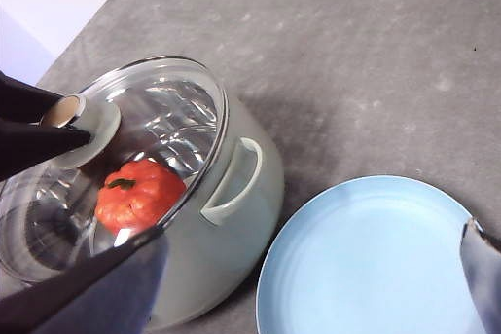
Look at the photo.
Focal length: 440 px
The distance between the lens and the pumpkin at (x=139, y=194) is 394 mm.
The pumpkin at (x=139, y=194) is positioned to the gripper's left.
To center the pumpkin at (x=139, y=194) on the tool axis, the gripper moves 157 mm to the left and 107 mm down.
